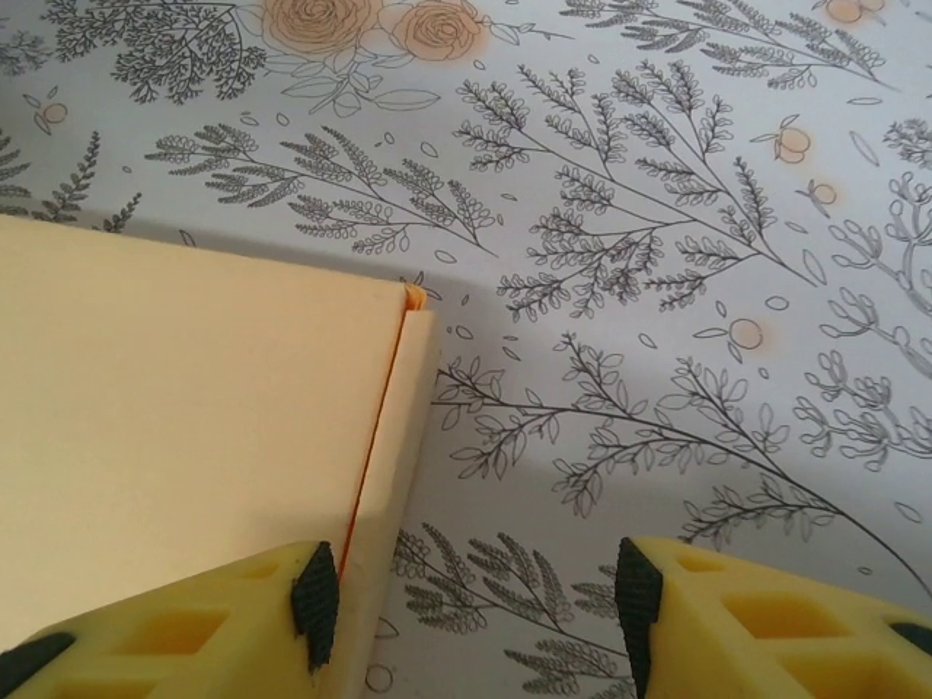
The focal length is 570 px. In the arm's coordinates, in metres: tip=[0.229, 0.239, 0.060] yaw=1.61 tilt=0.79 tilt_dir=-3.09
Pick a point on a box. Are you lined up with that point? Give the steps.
Box: pixel (211, 408)
Spot straight below the gripper: (477, 563)
Gap right in the image ≈ -0.054 m
Gap up in the image ≈ 0.031 m
Image right, in the arm's axes = (cos(yaw), sin(yaw)) = (cos(1.61), sin(1.61)) = (-0.039, 0.999)
Image up, in the arm's axes = (-sin(yaw), cos(yaw)) = (-0.999, -0.039)
Move = gap right · image right + gap up · image up = -0.054 · (-0.039, 0.999) + 0.031 · (-0.999, -0.039) = (-0.029, -0.055) m
Target = tip + move = (0.229, 0.239) + (-0.029, -0.055) = (0.200, 0.184) m
Length of the move = √((-0.029)² + (-0.055)²) = 0.062 m
Lined up (within 0.02 m)? 0.062 ≥ 0.02, so no
